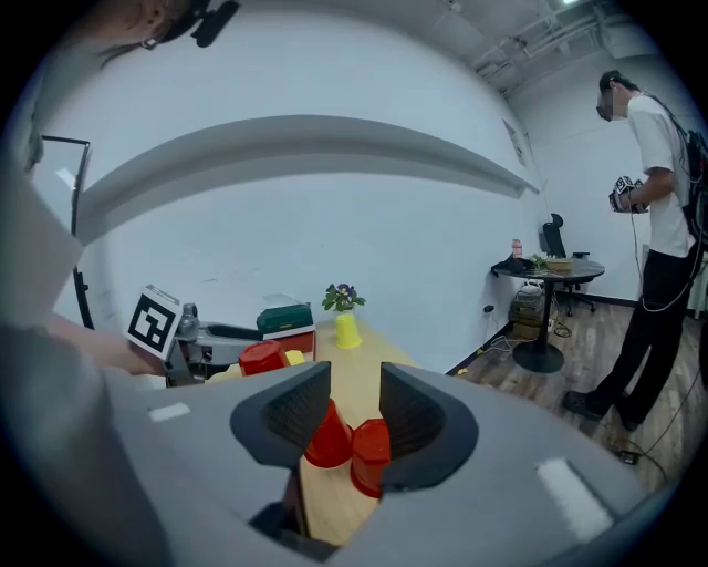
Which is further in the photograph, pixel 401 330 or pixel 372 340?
pixel 401 330

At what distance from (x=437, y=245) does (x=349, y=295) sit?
625 mm

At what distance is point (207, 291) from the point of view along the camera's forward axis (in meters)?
0.493

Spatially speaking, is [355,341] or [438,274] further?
[438,274]

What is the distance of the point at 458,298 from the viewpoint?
0.948m

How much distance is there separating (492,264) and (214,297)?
169.2 centimetres

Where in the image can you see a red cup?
[329, 437]

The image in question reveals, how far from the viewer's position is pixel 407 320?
0.813 metres

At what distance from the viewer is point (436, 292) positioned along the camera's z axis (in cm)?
87.3

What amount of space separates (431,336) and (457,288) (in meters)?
0.332

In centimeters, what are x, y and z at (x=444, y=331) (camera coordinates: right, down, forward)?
(52.3, 30.8, 92.4)

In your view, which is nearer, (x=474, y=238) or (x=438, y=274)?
(x=438, y=274)

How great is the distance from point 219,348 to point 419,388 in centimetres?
23.0

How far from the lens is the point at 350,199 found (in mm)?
662

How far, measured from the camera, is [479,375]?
0.914 meters

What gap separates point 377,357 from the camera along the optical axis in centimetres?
36.2

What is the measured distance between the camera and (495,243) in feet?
3.571

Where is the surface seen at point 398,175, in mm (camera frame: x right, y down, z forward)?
(203, -522, 737)
